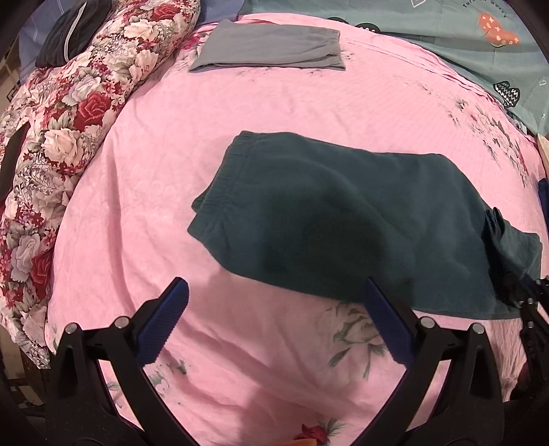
[INFO] camera range to point (409, 79): 11.0in
[INFO] camera range to point (105, 220): 7.0in
[INFO] camera range to point (136, 158): 8.5in
[INFO] camera range to point (246, 68): 11.1in
[INFO] camera range to point (222, 204): 6.6in
[INFO] camera range to point (288, 343): 5.4in
[INFO] point (186, 370) distance to camera: 5.0in
[INFO] point (136, 158) / point (288, 343) distance: 10.3in
